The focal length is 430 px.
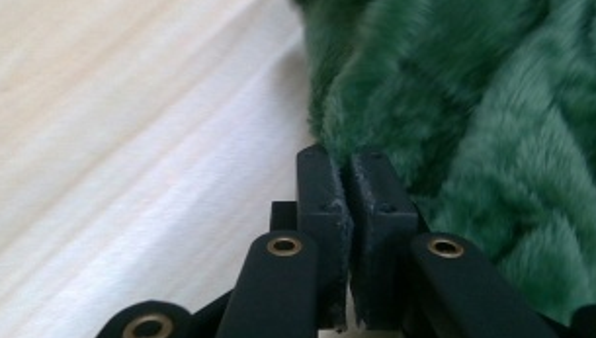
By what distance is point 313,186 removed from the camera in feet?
0.298

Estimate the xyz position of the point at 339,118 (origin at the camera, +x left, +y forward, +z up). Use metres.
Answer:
(-0.011, 0.114, 0.014)

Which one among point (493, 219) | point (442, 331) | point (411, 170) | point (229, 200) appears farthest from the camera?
point (229, 200)

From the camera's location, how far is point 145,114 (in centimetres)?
16.4

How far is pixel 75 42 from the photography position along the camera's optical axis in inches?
6.82

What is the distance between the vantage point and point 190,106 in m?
0.166

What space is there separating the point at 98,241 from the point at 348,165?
0.305 ft

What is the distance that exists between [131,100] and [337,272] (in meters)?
0.119

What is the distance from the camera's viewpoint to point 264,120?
0.166 meters

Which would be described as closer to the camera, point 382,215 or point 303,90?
point 382,215

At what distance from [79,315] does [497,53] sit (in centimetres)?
16.5

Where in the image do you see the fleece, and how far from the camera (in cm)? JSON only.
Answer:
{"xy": [550, 114], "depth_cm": 14.1}

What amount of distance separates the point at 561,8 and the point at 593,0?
0.062 feet

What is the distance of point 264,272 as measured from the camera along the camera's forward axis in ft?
0.221

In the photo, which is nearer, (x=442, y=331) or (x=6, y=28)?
(x=442, y=331)

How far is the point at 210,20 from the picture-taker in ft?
0.594

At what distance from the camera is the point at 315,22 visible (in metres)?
0.147

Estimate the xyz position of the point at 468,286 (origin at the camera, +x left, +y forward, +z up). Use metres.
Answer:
(-0.026, 0.064, -0.018)
